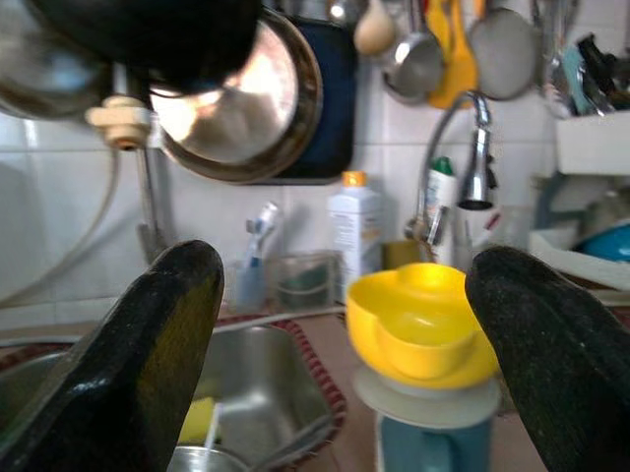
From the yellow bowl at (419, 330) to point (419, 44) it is 0.535 meters.
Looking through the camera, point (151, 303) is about 0.067 meters away.
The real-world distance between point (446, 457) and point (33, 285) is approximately 0.649 meters.
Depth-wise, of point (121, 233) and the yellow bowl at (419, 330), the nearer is the yellow bowl at (419, 330).
